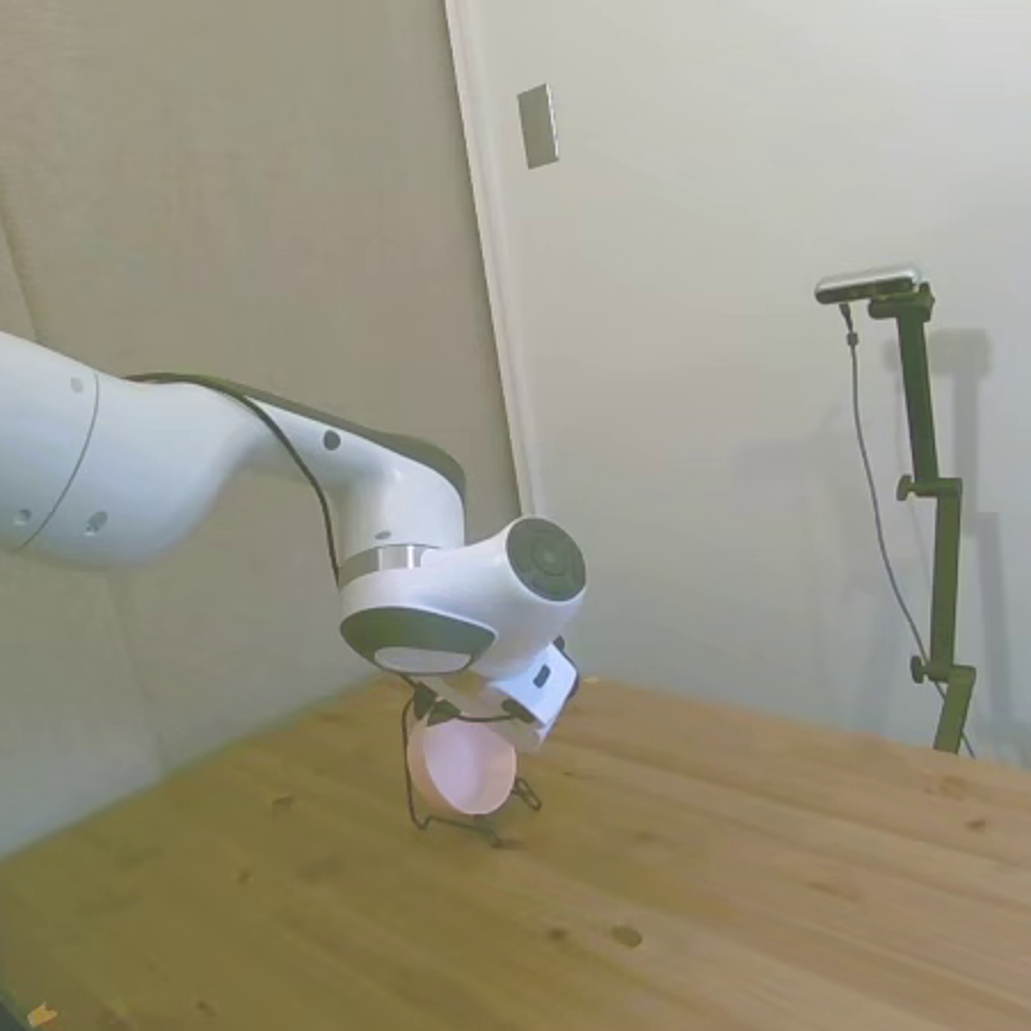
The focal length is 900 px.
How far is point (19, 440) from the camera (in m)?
0.431
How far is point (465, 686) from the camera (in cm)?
74.8
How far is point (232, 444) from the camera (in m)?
0.544
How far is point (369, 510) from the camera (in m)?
0.659
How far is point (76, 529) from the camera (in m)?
0.461
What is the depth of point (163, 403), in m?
0.506
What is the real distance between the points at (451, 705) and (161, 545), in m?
0.398
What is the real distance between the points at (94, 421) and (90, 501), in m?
0.041
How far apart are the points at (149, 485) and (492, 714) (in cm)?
41.0
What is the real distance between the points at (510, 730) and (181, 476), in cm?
41.2
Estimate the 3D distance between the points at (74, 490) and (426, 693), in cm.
45.4
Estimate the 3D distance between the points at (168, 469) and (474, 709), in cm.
40.5
